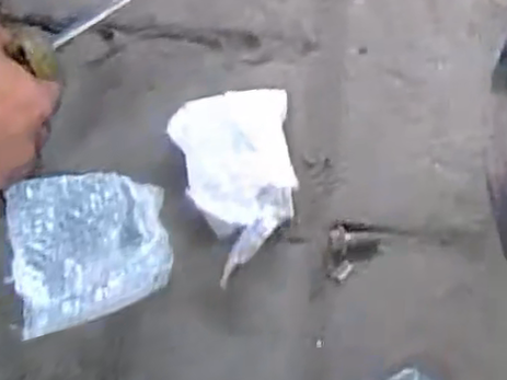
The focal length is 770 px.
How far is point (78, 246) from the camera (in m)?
0.400
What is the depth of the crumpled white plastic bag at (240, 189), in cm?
43.7
